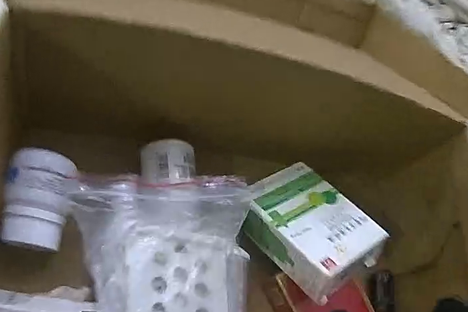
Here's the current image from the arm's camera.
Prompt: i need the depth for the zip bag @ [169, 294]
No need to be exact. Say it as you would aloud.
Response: Nineteen centimetres.

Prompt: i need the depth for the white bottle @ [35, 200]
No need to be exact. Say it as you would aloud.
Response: Twenty centimetres.

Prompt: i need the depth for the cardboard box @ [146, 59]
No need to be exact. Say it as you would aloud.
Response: Nineteen centimetres.

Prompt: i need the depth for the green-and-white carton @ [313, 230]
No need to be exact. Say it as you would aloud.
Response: Twenty-three centimetres.

